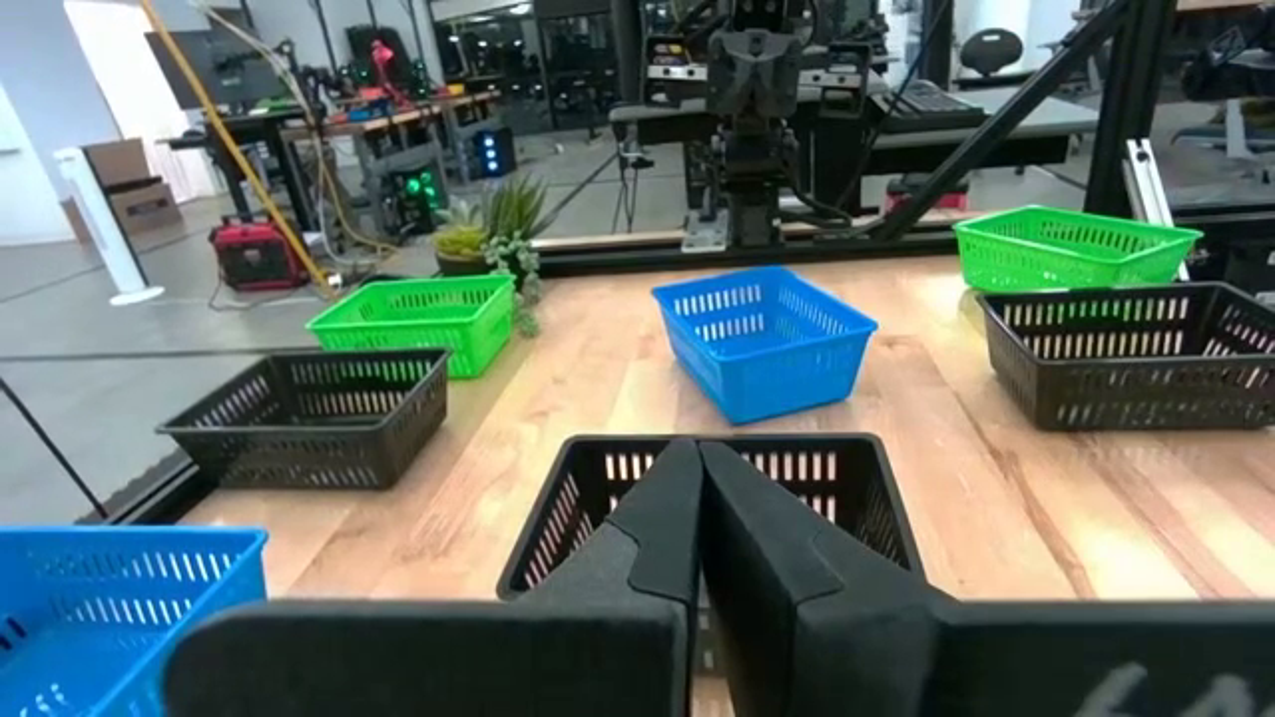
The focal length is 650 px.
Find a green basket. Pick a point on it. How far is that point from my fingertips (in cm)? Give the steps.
Where the fingertips would meet: pixel (702, 477), depth ≈ 11.0 cm
Green basket: pixel (449, 299), depth ≈ 60.6 cm
Forward = object depth - fingertip depth = 60.6 - 11.0 = 49.6 cm
Right of the fingertips ≈ -19.2 cm
Down from the fingertips ≈ -8.0 cm
Straight-line distance = √(forward² + right² + down²) = √(49.6² + (-19.2)² + (-8.0)²) = 53.8 cm
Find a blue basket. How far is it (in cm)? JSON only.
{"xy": [777, 361], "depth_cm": 40.6}
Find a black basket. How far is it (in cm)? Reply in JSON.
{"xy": [1148, 339], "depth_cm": 44.5}
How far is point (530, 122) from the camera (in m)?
4.810
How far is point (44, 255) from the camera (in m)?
4.576
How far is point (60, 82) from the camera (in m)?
4.146
